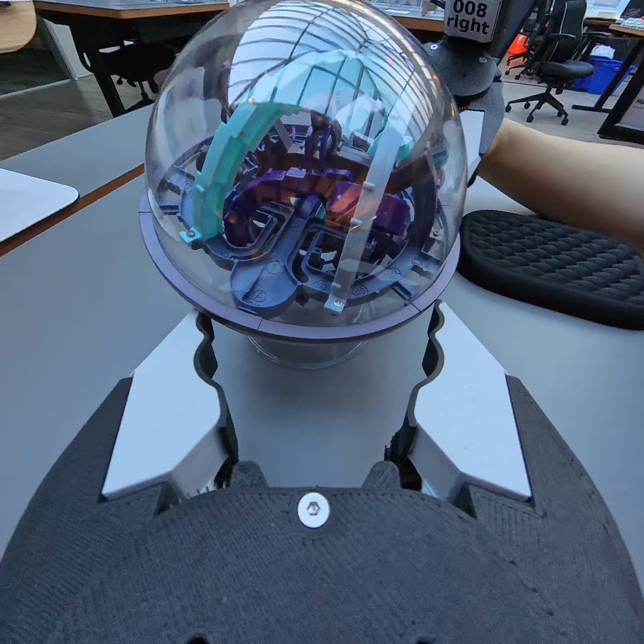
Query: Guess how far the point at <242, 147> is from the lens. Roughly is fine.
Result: The camera is 3in from the point at <242, 147>.
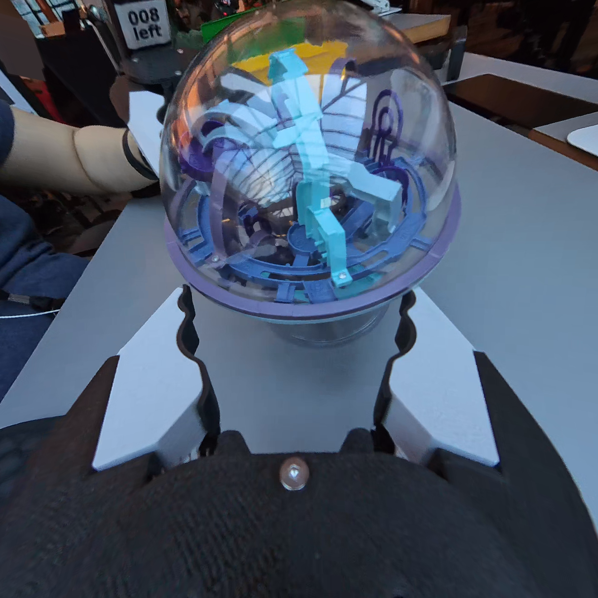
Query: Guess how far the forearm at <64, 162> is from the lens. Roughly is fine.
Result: The camera is 15in from the forearm at <64, 162>.
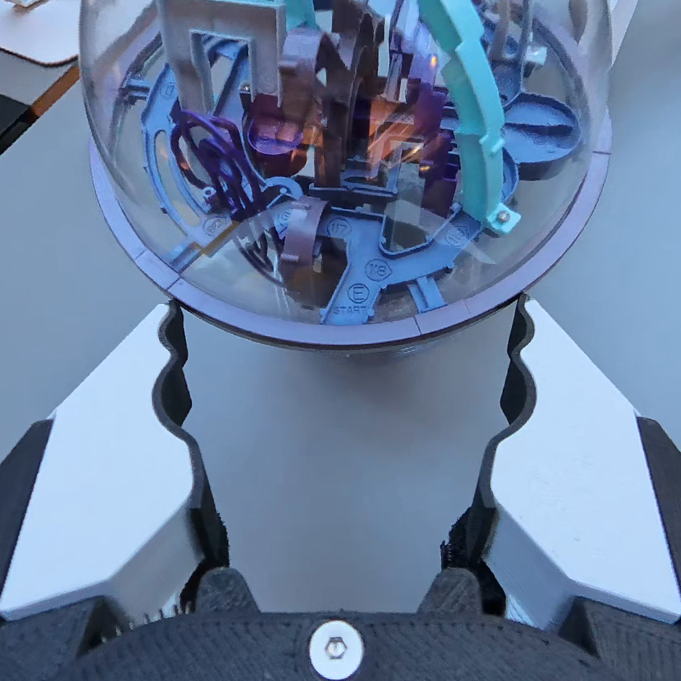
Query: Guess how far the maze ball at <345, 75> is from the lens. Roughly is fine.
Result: The camera is 4in from the maze ball at <345, 75>.
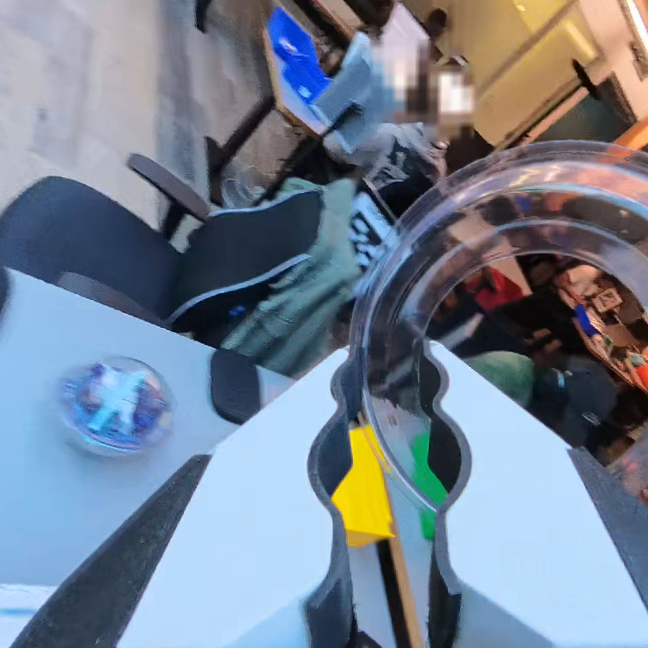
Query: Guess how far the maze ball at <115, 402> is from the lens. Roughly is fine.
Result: The camera is 32in from the maze ball at <115, 402>.
